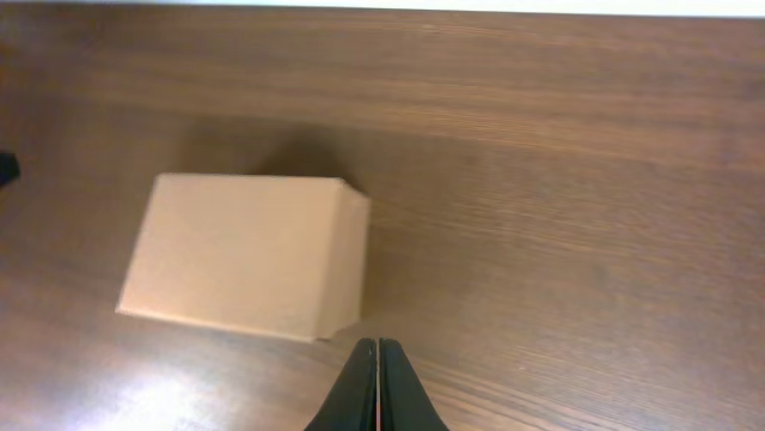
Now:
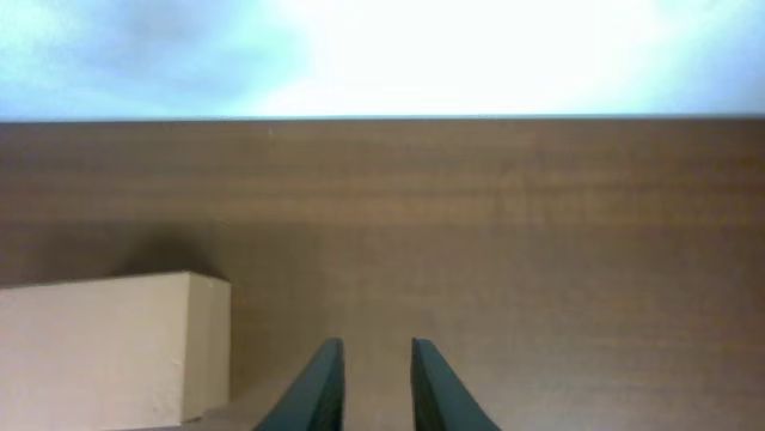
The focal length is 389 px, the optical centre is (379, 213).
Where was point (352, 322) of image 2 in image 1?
[503, 262]
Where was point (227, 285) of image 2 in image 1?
[367, 201]
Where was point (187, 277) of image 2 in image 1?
[336, 186]
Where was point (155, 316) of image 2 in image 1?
[303, 226]
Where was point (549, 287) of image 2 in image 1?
out of view
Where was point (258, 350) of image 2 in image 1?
[394, 274]
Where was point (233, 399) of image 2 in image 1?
[364, 319]
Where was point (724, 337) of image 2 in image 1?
out of view
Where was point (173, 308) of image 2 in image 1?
[322, 220]
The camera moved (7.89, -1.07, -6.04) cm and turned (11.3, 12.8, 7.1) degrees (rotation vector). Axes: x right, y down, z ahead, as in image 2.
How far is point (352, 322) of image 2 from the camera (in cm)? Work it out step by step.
Same point in image 1: (503, 262)
Lens distortion: small
Without the rotation = (503, 262) rotated by (-11.3, -12.8, -7.1) degrees = (425, 328)
Parallax in x = 425 - 352 = 73 px
Pixels from centre = 425 - 379 = 46 px
Depth = (focal length × move right - pixels from centre × move ahead) / parallax = (389 × 7.89 - 46 × (-6.04)) / 73 = (3069.21 - (-277.84)) / 73 = 3347.05 / 73 = 45.9 cm
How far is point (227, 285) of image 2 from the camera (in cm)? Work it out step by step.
Same point in image 1: (367, 201)
Lens distortion: small
Without the rotation = (367, 201) rotated by (-11.3, -12.8, -7.1) degrees = (280, 287)
Parallax in x = 280 - 227 = 53 px
Pixels from centre = 280 - 379 = -99 px
Depth = (focal length × move right - pixels from centre × move ahead) / parallax = (389 × 7.89 - (-99) × (-6.04)) / 53 = (3069.21 - 597.96) / 53 = 2471.25 / 53 = 46.6 cm
